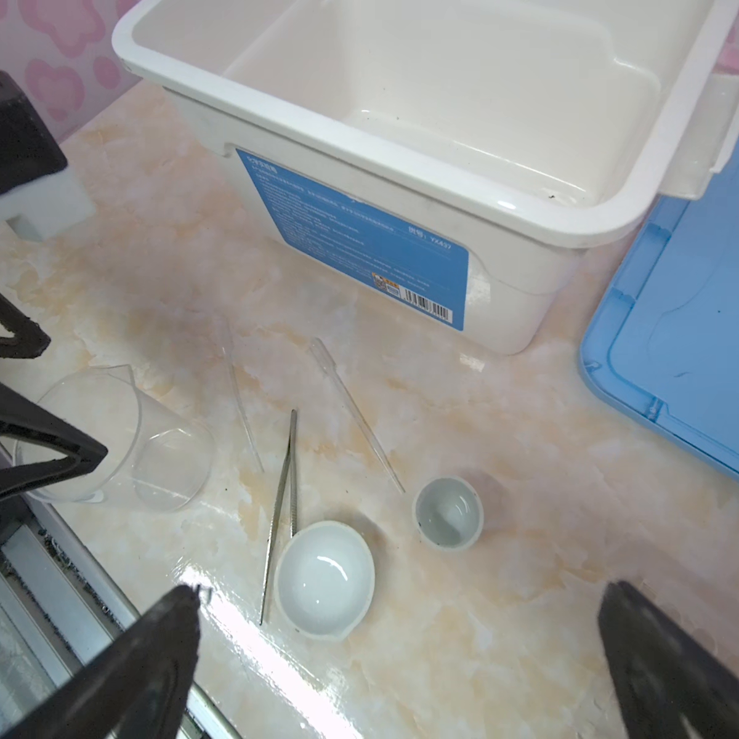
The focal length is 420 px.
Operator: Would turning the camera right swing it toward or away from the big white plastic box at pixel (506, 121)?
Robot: toward
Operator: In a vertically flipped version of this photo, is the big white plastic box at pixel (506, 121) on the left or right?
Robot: right
